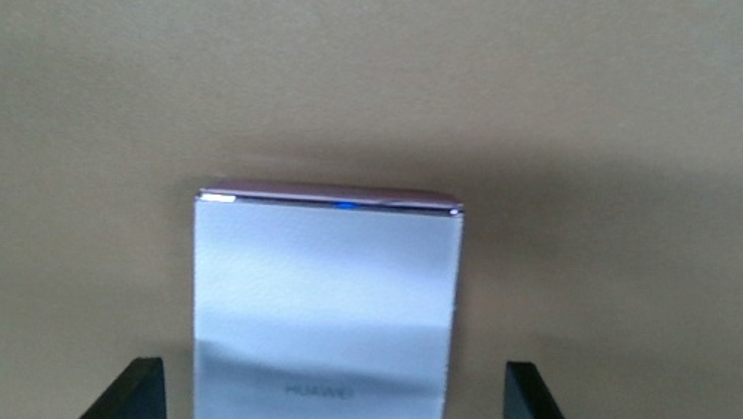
Judging by the wrist camera, the tool tip reaches alignment with the phone at 326,328 by moving up.
